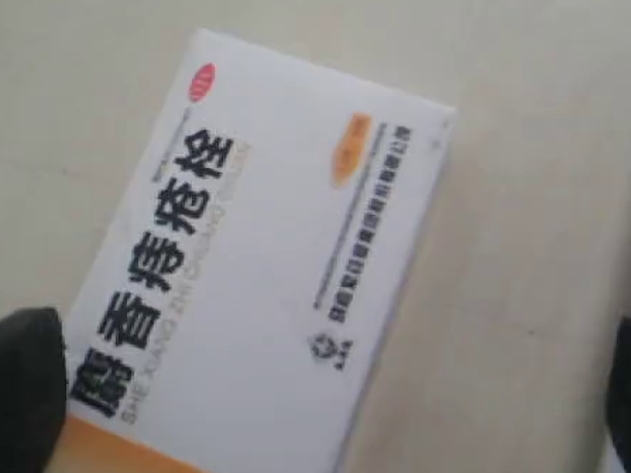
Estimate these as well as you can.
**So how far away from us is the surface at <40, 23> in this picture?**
20.9 centimeters

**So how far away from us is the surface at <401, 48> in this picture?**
19.2 centimeters

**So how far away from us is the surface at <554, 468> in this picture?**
16.5 centimeters

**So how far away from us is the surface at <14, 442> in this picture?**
10.7 centimeters

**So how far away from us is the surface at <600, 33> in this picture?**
18.3 centimeters

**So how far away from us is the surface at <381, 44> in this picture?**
19.3 centimeters

